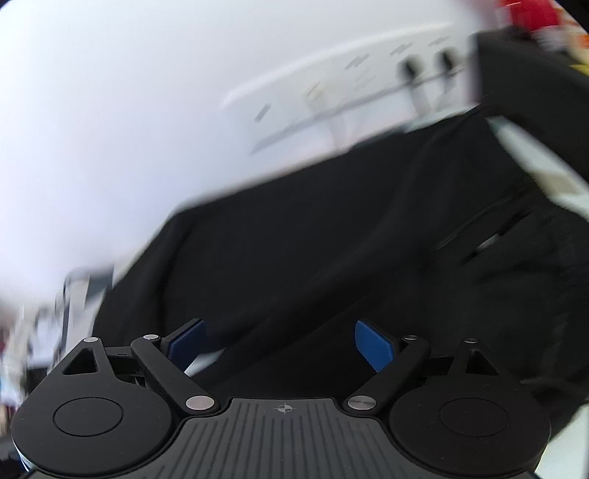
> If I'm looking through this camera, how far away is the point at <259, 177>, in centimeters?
Depth: 45.5 centimeters.
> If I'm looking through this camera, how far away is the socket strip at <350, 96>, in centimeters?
Depth: 36.6 centimeters.
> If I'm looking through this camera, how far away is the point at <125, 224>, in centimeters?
Depth: 48.2 centimeters.
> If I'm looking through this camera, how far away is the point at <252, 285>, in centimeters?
Depth: 29.8 centimeters.
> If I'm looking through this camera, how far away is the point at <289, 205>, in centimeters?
Depth: 34.7 centimeters.
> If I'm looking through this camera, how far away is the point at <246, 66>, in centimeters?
Depth: 32.2 centimeters.
